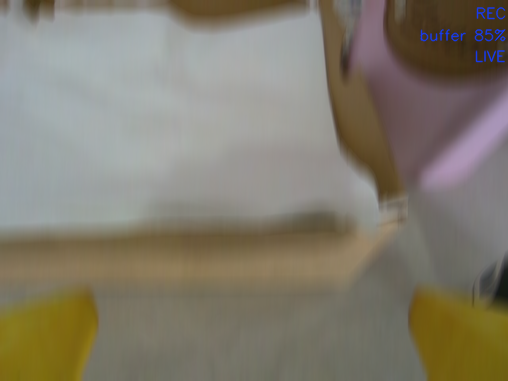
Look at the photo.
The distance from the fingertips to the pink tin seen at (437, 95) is 12.7 centimeters.
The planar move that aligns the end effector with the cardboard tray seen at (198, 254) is 1.9 centimeters to the left and 0.3 centimeters up.
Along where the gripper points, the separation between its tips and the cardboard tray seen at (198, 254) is 2.3 centimeters.
